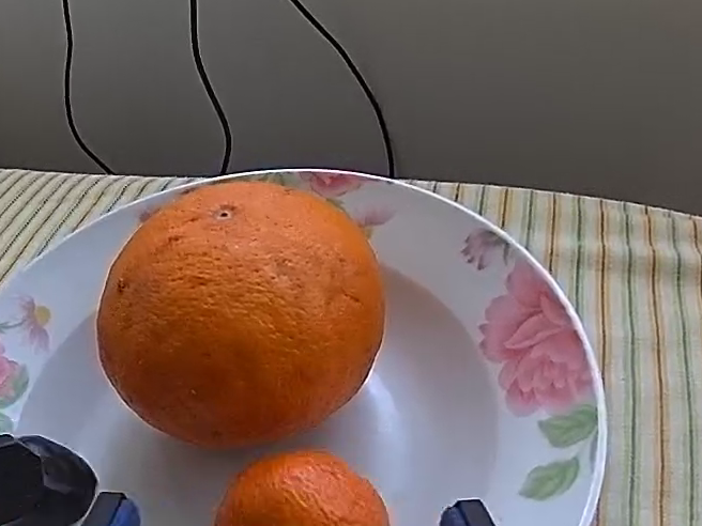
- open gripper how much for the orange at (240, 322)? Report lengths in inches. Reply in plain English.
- Somewhere near 2.6 inches.
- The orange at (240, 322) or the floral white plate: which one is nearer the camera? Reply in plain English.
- The orange is nearer.
